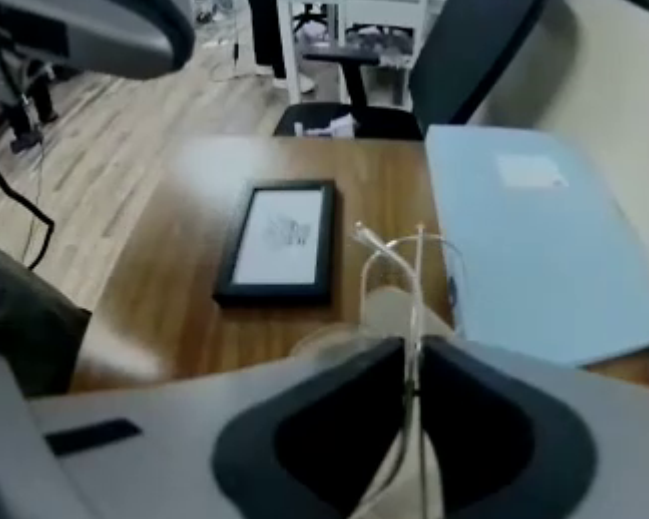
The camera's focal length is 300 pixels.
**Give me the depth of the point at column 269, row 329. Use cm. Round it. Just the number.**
30

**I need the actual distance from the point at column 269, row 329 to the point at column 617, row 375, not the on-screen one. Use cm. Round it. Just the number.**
35

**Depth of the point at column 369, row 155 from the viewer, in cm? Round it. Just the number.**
41

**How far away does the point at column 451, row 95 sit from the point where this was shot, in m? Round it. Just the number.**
0.49

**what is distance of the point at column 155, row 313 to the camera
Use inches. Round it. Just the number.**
13

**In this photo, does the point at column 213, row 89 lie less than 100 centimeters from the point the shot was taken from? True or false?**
False.

